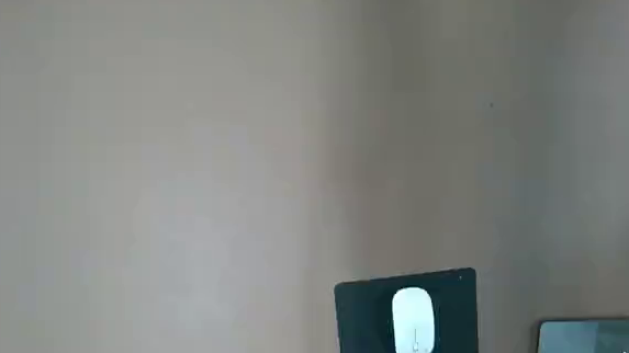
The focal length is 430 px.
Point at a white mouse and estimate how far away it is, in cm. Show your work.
Location: (412, 306)
Edges: (393, 323), (434, 323)
Apparent size = 434 - 393 = 41 px
Real size ≈ 5.9 cm
Distance from the camera = focal length * real size / apparent size = 430 * 5.9 / 41 = 61.9 cm
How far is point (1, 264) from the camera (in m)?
0.617
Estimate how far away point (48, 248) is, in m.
0.612
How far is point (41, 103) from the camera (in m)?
0.575
